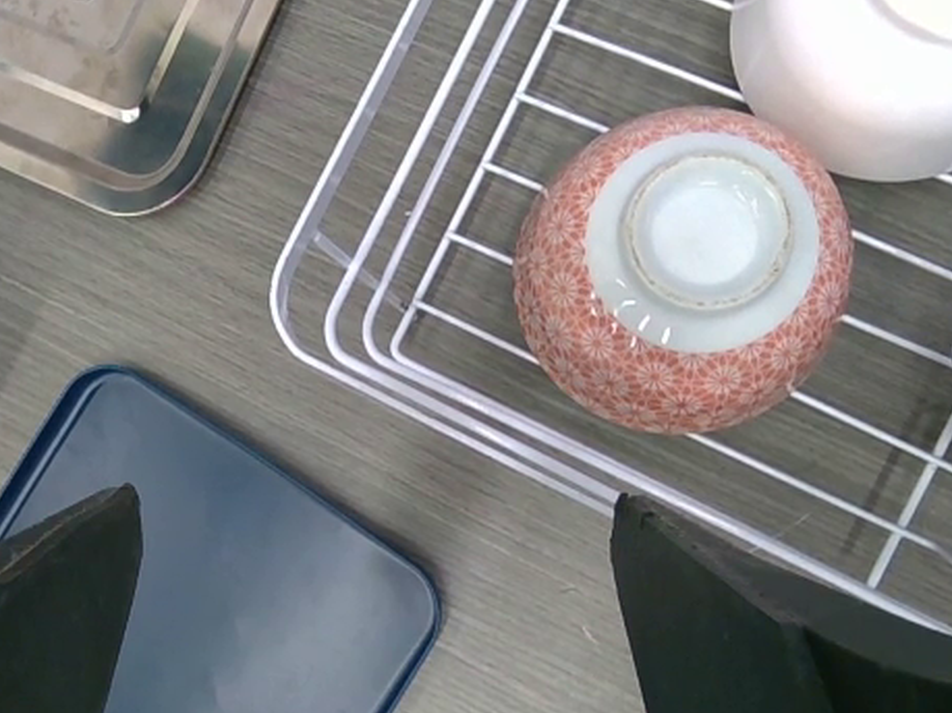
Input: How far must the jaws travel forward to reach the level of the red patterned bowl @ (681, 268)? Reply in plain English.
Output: Approximately 4.3 inches.
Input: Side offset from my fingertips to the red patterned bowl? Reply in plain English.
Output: It comes to 3.6 inches to the right.
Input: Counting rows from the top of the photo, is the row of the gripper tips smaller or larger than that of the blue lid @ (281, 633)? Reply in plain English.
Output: The row number is smaller for the gripper tips.
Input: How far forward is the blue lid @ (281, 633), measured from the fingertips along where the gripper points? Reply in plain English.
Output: Roughly 2.4 inches ahead of the tips.
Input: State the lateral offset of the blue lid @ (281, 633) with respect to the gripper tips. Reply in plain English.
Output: It comes to 1.6 inches to the left.
